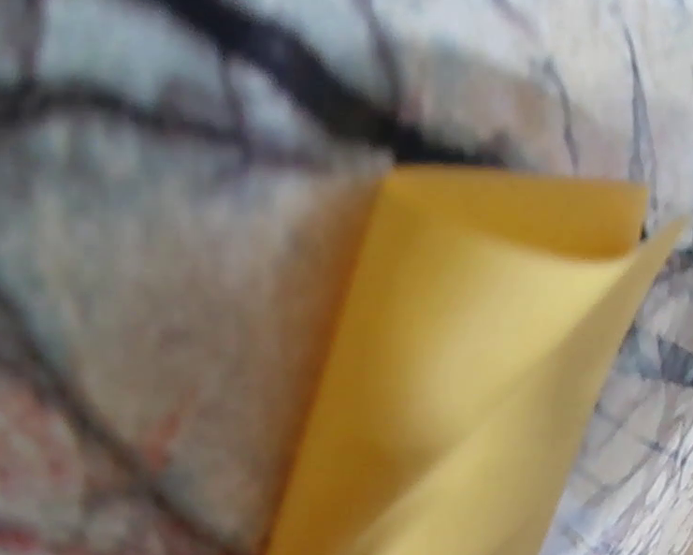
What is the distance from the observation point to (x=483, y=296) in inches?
3.41

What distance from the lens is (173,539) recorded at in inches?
2.54

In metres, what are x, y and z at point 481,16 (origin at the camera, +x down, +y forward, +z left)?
(-0.033, 0.072, -0.017)

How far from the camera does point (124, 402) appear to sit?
55mm

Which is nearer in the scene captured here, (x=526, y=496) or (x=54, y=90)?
(x=54, y=90)

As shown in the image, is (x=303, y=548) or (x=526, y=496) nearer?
(x=303, y=548)

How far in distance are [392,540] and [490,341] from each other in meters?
0.035

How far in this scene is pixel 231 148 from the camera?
55 millimetres

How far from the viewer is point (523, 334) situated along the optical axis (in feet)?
0.320

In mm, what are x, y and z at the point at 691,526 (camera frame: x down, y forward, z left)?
(227, 476, -322)

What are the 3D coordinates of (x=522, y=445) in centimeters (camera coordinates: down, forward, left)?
(3.1, 11.2, -3.3)

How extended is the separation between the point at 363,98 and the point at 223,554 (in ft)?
0.184

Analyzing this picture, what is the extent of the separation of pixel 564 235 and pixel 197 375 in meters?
0.067

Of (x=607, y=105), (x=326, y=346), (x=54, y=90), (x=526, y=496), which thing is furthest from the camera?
(x=526, y=496)

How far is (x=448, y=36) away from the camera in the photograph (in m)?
0.069

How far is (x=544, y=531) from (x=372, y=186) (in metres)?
0.110

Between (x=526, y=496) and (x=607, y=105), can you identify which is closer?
(x=607, y=105)

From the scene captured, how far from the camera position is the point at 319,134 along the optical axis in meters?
0.061

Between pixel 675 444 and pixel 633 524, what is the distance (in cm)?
4.1

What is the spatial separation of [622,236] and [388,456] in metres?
0.068

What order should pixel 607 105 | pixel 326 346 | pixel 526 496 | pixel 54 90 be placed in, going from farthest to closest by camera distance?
pixel 526 496
pixel 607 105
pixel 326 346
pixel 54 90

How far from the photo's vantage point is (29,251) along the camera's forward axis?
0.148 feet

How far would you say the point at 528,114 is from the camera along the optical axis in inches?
3.32
